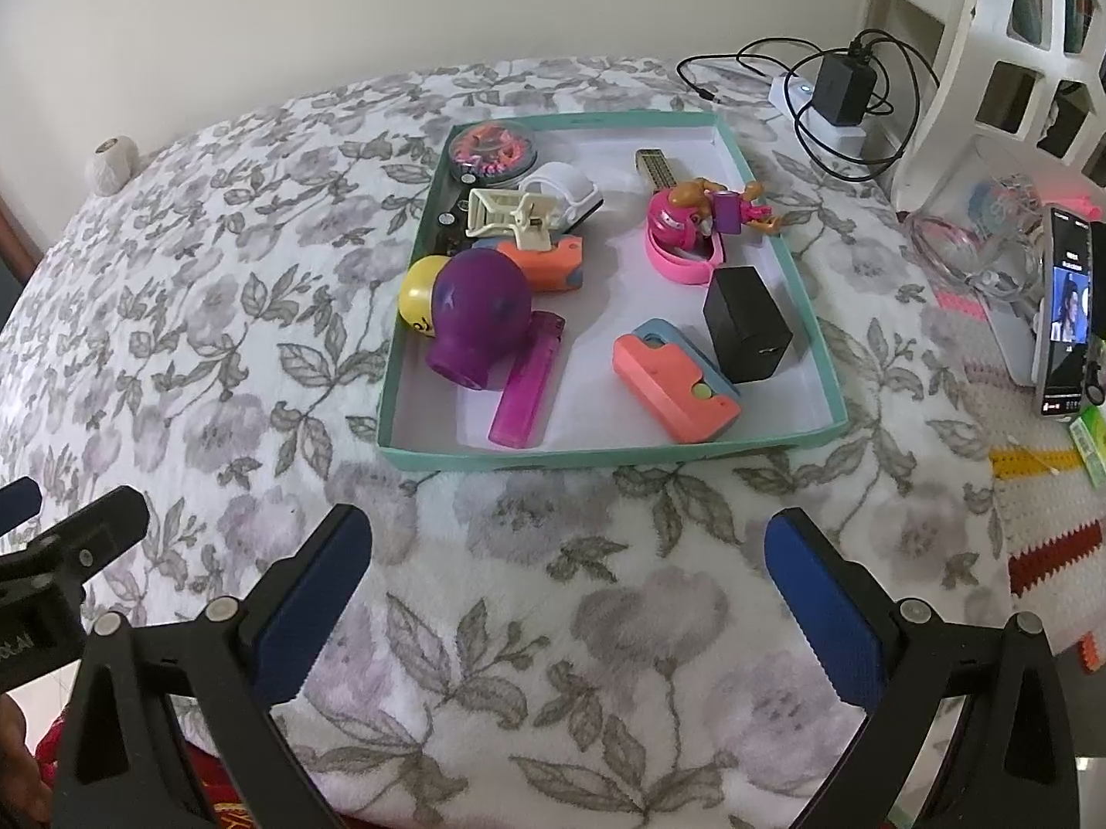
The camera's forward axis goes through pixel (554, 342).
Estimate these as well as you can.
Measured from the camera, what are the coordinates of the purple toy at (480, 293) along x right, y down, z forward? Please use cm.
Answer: (-4.1, -3.7, 23.0)
